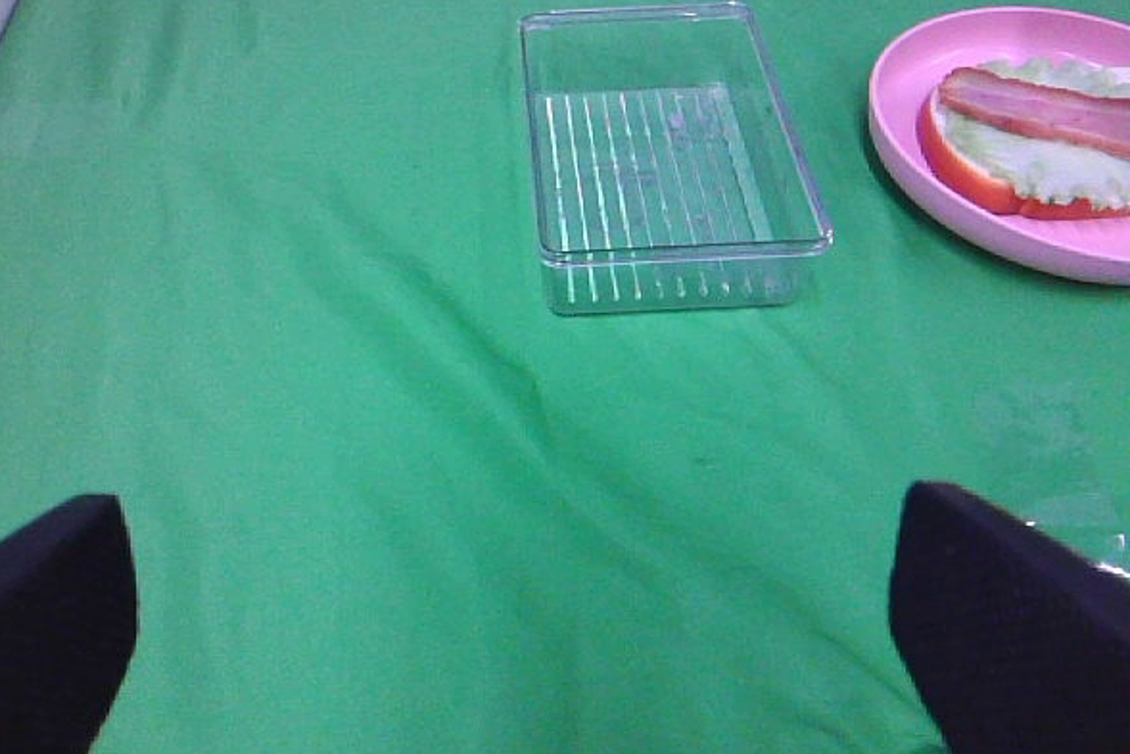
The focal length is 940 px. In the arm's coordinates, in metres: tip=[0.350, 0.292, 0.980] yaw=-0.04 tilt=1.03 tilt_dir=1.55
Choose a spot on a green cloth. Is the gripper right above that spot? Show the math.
Green cloth: at (480, 547)
Where the gripper would land: below the image
Offset right in the image ≈ -0.011 m
Offset up in the image ≈ 0.112 m
Image right, in the arm's axes = (cos(yaw), sin(yaw)) = (cos(-0.04), sin(-0.04)) = (0.999, -0.040)
Image up, in the arm's axes = (-sin(yaw), cos(yaw)) = (0.040, 0.999)
Move = offset right × image right + offset up × image up = -0.011 × (0.999, -0.040) + 0.112 × (0.040, 0.999) = (-0.007, 0.112) m
Target = tip + move = (0.350, 0.292) + (-0.007, 0.112) = (0.343, 0.404) m
Length of the move = √((-0.007)² + 0.112²) = 0.112 m
Lined up (within 0.02 m)? 0.112 ≥ 0.02, so no
